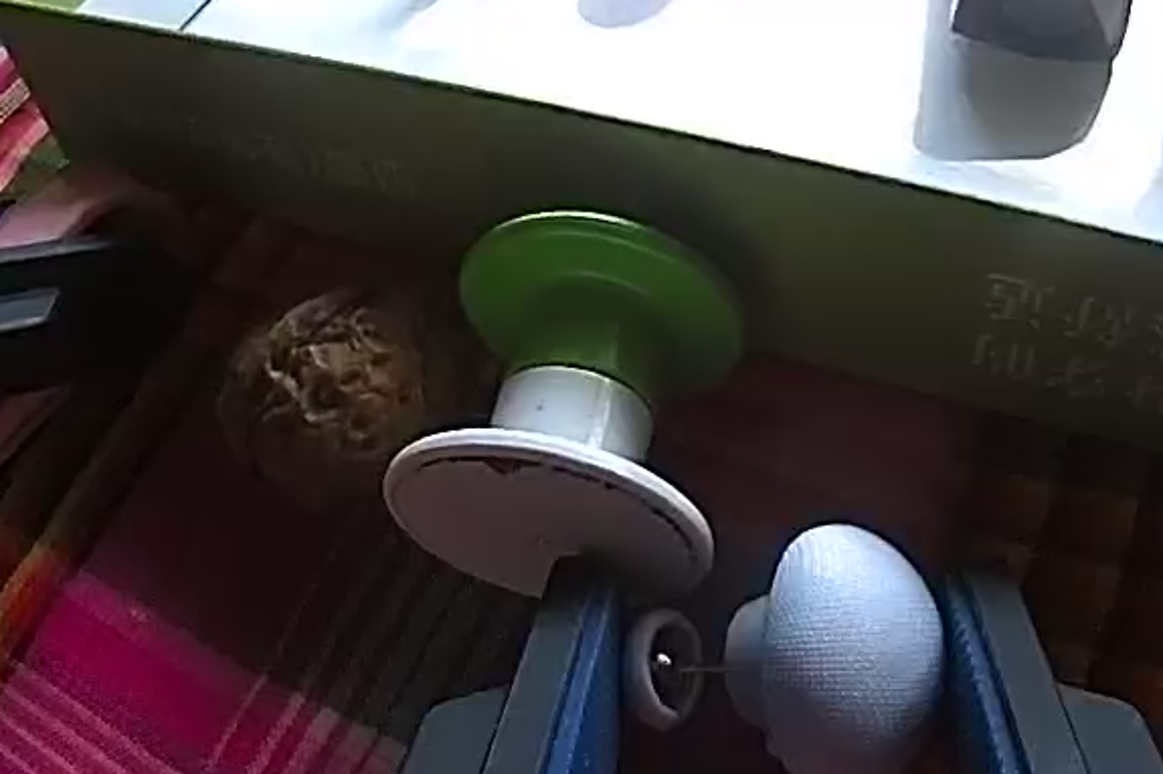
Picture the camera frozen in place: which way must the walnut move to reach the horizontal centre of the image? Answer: Right
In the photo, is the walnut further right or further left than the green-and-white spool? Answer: Left
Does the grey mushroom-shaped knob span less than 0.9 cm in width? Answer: No
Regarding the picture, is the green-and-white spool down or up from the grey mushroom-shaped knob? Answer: Up
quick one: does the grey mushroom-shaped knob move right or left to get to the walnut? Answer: Left
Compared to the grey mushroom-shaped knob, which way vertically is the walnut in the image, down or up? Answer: Up
